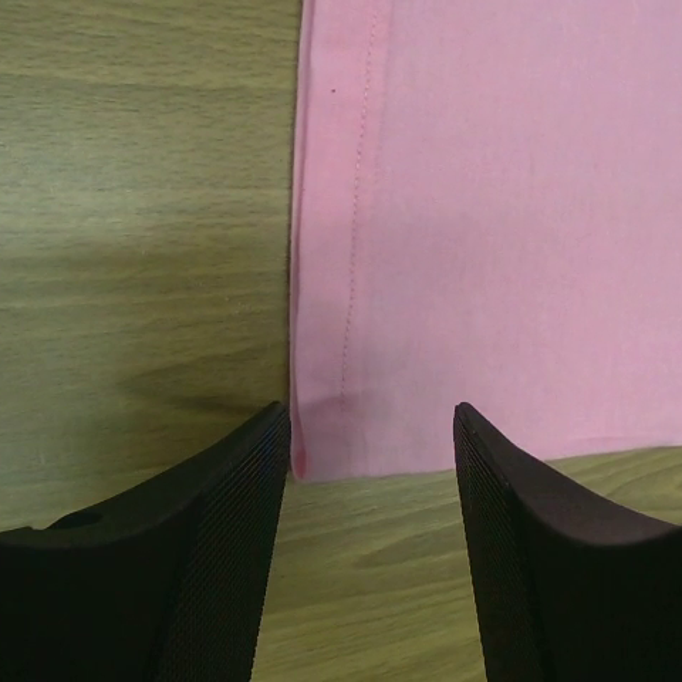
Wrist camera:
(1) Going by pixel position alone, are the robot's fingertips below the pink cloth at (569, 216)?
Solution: yes
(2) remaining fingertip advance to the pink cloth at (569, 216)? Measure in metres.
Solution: 0.076
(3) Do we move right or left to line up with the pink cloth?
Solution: right
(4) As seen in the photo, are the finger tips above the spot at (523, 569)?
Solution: yes
